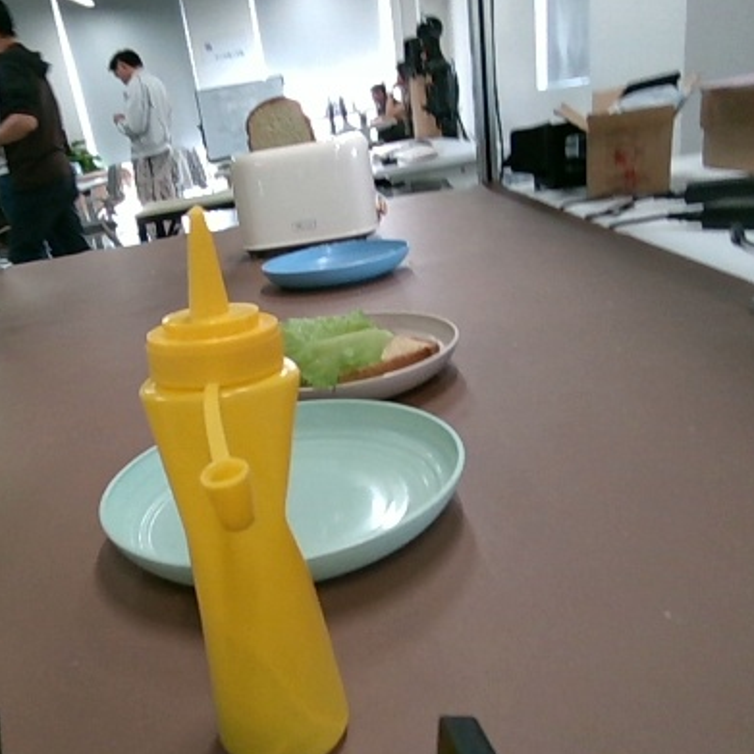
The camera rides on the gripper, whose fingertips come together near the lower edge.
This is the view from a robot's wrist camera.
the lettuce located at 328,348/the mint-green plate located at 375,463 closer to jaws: the mint-green plate
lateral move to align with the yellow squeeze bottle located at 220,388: left by 0.3 cm
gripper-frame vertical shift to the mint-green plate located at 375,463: up by 2.4 cm
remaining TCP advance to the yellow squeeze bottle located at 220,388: 4.7 cm
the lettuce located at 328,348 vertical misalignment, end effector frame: up by 9.5 cm
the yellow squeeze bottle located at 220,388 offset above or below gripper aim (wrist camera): up by 7.4 cm
